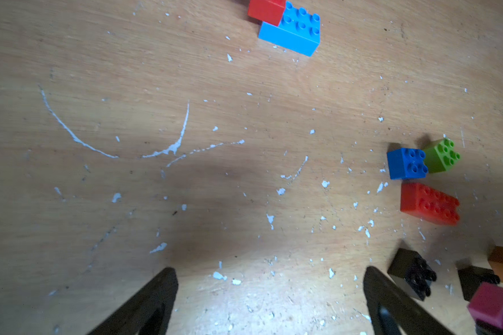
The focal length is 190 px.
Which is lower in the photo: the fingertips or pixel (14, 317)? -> pixel (14, 317)
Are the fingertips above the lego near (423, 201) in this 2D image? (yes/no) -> no
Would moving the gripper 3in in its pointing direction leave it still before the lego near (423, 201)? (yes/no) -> yes
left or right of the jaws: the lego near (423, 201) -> right
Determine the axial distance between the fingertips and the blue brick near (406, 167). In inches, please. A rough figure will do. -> ~5in
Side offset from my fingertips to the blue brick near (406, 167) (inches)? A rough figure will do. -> right: 6in
